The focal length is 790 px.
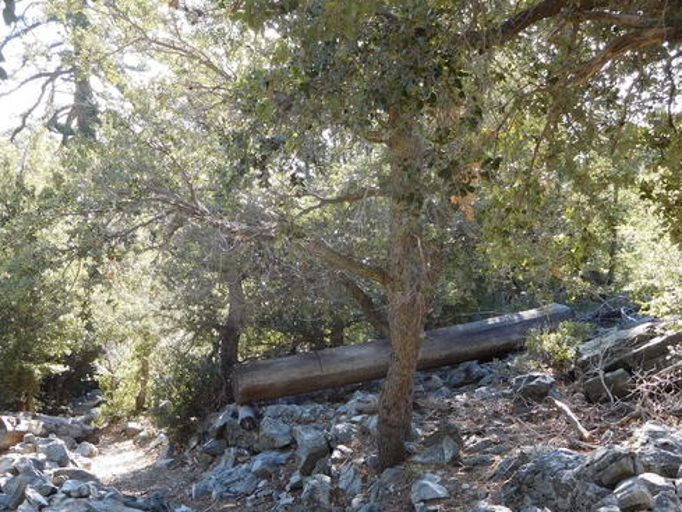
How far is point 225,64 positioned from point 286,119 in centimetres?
395

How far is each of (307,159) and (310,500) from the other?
4.10 meters

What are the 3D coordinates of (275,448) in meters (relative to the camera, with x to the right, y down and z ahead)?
(-0.89, 2.61, 10.60)

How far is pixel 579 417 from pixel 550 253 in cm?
384

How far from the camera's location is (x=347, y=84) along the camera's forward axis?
4862 millimetres

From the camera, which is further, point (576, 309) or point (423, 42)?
point (576, 309)

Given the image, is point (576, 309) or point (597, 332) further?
point (576, 309)

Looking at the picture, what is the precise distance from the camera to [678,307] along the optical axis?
30.7 feet

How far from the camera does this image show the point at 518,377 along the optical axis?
10.9m

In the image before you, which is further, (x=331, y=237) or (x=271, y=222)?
(x=331, y=237)

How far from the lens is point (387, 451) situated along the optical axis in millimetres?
8597

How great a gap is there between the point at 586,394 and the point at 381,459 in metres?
2.92

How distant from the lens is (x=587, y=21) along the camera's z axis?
532 centimetres

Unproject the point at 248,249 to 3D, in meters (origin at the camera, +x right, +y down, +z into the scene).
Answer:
(-1.18, -0.09, 10.13)

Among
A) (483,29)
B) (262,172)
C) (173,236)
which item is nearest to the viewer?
(483,29)

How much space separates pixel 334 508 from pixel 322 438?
5.33 feet

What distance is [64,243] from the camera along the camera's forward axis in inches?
374

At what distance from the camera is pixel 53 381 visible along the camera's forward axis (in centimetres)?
2185

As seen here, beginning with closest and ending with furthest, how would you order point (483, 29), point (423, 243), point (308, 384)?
1. point (483, 29)
2. point (423, 243)
3. point (308, 384)

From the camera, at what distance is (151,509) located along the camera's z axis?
717 centimetres

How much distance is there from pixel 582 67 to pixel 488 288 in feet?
33.3

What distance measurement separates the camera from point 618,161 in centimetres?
584

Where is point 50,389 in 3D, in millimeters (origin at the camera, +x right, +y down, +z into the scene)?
(-8239, 3797, 21841)
